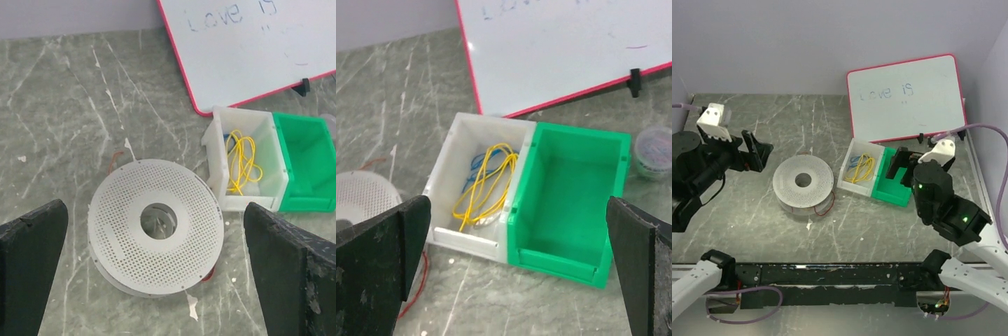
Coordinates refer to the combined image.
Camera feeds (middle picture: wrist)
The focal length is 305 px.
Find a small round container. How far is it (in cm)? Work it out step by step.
Location: (659, 150)
Edge pixels: (644, 177), (669, 128)
Size in the image = sqrt((669 - 644)^2 + (177 - 128)^2) = 55 px
Actual size ≈ 7.0 cm
Depth = focal length * actual size / size in the image = 305 * 7.0 / 55 = 38.8 cm
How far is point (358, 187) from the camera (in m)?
0.428
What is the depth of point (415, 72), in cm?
60.5
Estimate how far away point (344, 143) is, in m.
0.560
